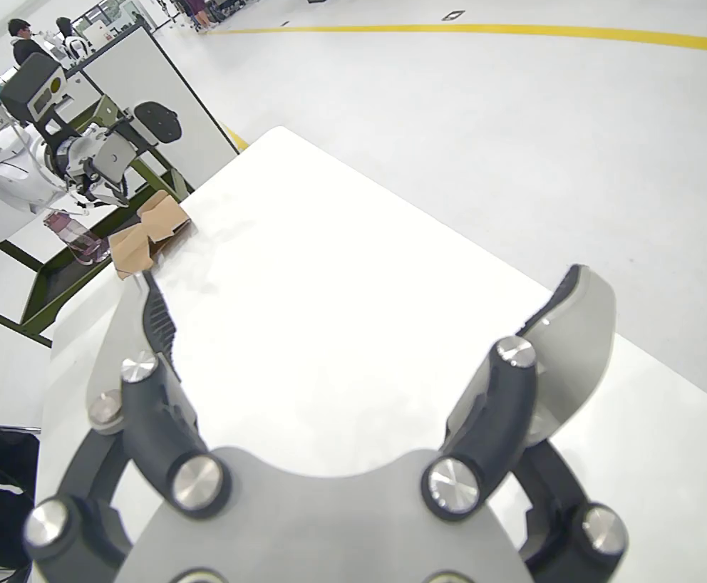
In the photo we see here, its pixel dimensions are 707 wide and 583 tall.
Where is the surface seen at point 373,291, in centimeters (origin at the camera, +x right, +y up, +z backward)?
(2.1, 0.4, -35.7)

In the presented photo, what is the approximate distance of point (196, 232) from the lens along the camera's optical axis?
0.564m

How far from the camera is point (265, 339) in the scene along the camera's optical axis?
0.388m

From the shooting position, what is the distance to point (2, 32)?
3404 mm

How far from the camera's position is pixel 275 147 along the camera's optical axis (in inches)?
23.90

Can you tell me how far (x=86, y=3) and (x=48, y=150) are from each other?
603.4 cm

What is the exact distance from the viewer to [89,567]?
5.7 centimetres

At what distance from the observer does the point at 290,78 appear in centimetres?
232.9

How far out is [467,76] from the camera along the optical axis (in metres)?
1.521

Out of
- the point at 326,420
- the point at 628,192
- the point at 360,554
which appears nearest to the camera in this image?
the point at 360,554

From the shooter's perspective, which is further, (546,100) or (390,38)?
(390,38)

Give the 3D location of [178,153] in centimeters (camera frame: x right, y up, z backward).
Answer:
(-74.5, 58.9, -134.3)

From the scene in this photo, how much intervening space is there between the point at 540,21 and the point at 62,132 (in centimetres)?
216.1

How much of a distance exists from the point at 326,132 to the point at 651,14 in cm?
161.4

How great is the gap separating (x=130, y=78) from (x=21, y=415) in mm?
1675

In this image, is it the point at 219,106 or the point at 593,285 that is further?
the point at 219,106

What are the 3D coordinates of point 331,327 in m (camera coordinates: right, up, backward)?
(-0.022, -0.033, -0.358)

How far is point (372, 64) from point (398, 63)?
200 millimetres

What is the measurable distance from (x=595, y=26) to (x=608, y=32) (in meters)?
0.096

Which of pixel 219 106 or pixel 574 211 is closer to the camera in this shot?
pixel 574 211

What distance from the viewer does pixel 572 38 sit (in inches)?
54.01

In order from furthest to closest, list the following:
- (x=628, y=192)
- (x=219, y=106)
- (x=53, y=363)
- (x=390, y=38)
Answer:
(x=219, y=106) → (x=390, y=38) → (x=628, y=192) → (x=53, y=363)

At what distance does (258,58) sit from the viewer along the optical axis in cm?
292.3
